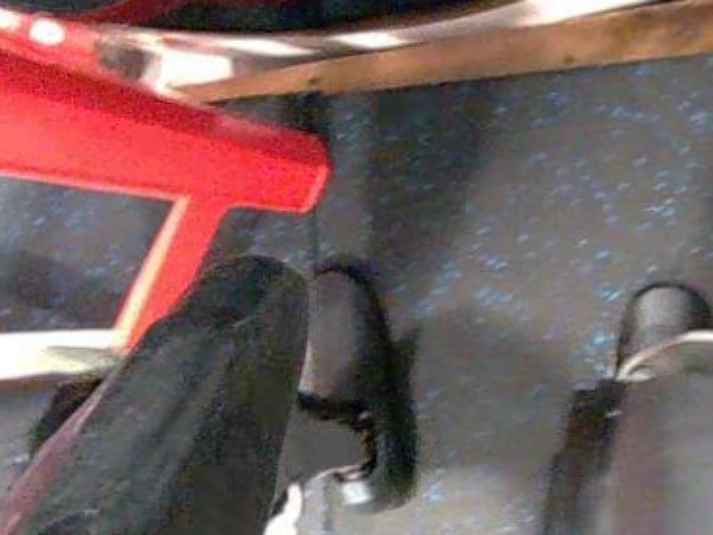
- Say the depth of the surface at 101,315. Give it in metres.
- 0.775 metres
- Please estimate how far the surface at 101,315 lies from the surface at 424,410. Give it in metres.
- 0.331 metres
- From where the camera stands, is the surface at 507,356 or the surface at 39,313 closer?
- the surface at 507,356
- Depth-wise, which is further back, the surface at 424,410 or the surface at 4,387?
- the surface at 424,410
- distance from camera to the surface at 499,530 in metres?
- 0.627 metres
